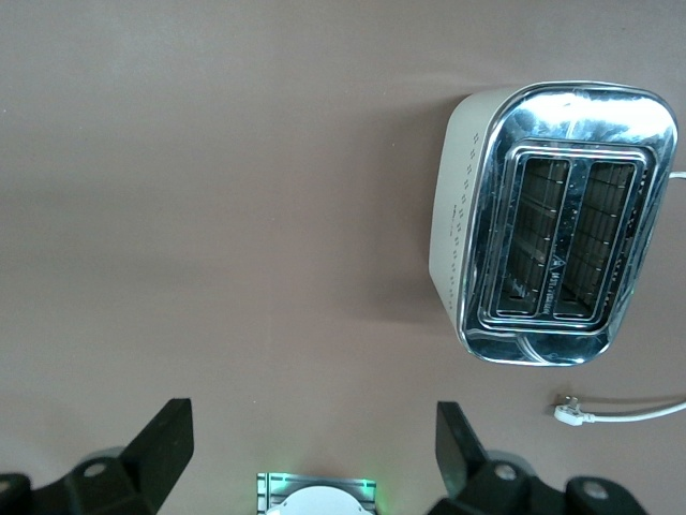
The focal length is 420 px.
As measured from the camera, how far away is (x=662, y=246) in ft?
1.741

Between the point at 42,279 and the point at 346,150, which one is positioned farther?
the point at 42,279

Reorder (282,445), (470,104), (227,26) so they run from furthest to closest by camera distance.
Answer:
(282,445)
(227,26)
(470,104)

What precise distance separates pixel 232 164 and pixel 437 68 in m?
0.265

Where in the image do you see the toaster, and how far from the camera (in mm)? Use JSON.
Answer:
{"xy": [556, 219], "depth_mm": 344}

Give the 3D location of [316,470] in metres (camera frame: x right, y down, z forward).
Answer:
(-0.047, 0.343, 0.670)

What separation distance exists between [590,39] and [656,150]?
0.209 m

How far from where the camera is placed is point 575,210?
339mm

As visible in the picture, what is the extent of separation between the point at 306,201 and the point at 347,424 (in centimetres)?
35.0

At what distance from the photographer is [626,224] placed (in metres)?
0.341

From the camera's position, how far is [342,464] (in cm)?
66.4

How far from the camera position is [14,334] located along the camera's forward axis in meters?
0.591

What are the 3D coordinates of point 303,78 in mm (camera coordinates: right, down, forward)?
(-48, -205, 471)

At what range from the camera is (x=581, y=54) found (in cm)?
45.7

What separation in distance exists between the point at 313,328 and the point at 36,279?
0.384 m

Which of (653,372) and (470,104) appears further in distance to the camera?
(653,372)

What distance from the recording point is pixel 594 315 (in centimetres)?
36.9

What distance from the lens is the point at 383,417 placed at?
631 mm
